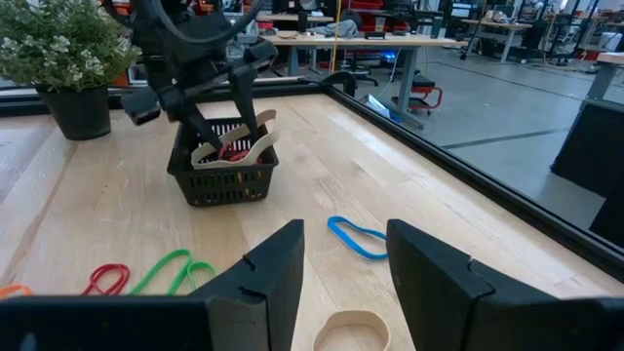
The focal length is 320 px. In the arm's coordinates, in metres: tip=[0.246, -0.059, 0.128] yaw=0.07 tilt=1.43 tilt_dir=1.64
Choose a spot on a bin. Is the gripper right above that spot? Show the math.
Bin: pixel (223, 175)
Spot straight below the gripper: below the image
Error right in the image ≈ -0.102 m
Error up in the image ≈ 0.205 m
Image right, in the arm's axes = (cos(yaw), sin(yaw)) = (cos(0.07), sin(0.07)) = (0.998, 0.070)
Image up, in the arm's axes = (-sin(yaw), cos(yaw)) = (-0.070, 0.998)
Move = error right × image right + error up × image up = -0.102 × (0.998, 0.070) + 0.205 × (-0.070, 0.998) = (-0.116, 0.197) m
Goal = tip + move = (0.246, -0.059) + (-0.116, 0.197) = (0.130, 0.138) m
Length of the move = √((-0.116)² + 0.197²) = 0.229 m
Lined up (within 0.02 m)? 0.229 ≥ 0.02, so no
